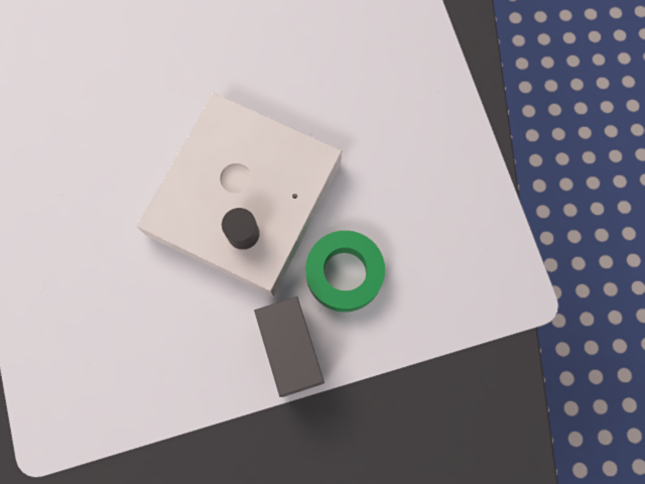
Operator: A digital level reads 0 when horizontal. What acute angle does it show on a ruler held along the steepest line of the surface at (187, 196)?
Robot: about 0°
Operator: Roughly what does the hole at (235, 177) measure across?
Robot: about 0.023 metres
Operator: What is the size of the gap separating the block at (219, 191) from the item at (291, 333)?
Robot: about 0.012 metres
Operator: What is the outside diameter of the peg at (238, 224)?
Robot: about 0.024 metres
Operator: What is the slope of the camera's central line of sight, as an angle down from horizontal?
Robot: about 76°
